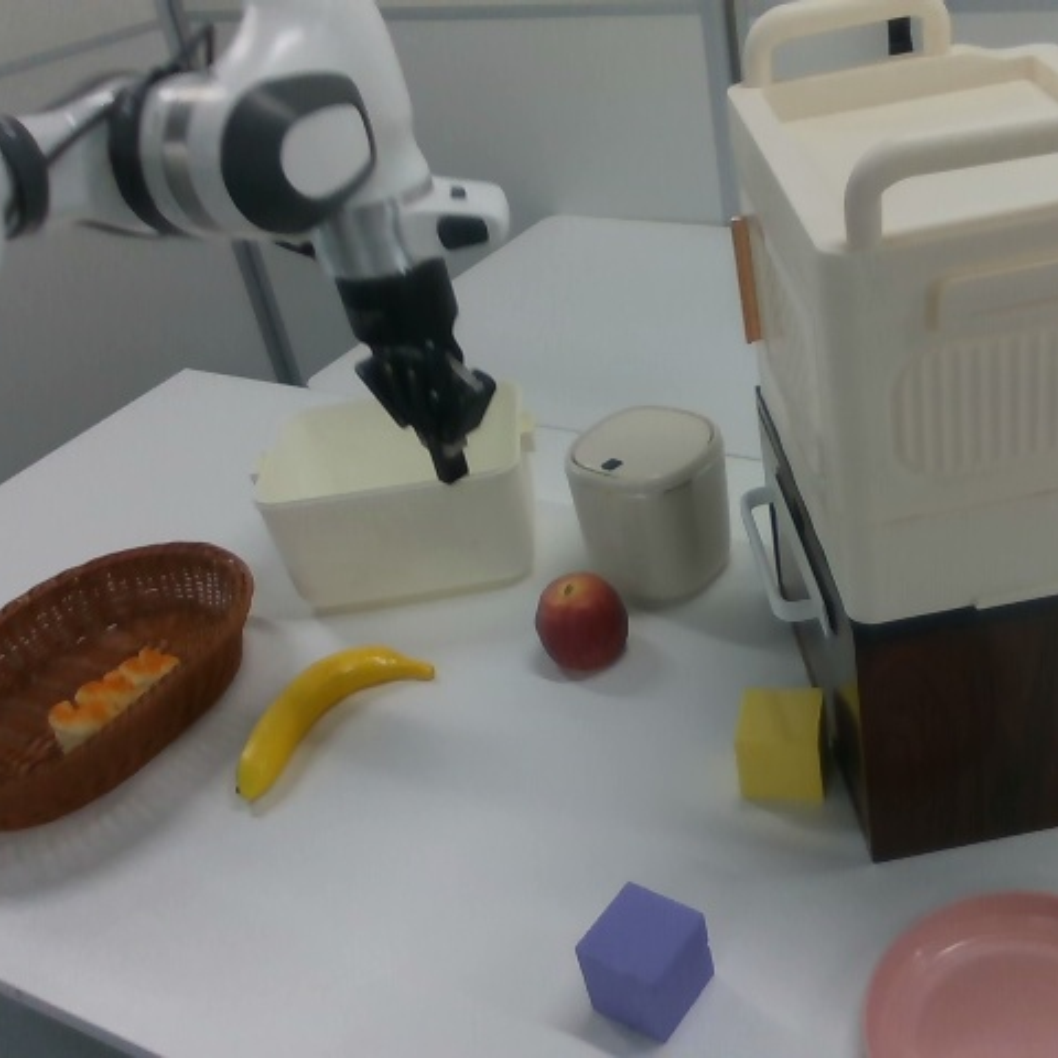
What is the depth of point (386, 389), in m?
0.984
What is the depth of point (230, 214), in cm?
76.0
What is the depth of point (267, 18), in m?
0.774
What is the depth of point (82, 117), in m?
0.775
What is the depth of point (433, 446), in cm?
98.3
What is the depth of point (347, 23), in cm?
79.5
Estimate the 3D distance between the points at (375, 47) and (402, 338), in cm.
18.6
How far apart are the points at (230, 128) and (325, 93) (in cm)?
6.3
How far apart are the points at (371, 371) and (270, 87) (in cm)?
26.7
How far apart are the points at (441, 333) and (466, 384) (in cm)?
3.8
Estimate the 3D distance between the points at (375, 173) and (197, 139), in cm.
12.2
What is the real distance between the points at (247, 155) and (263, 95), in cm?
3.6
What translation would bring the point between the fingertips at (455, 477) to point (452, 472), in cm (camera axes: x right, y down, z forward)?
0.1, -0.3, -1.5
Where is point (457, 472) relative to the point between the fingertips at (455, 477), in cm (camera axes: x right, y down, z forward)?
0.5, -0.3, -1.8
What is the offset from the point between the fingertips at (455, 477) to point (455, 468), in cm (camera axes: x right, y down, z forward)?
0.4, -0.6, -2.0
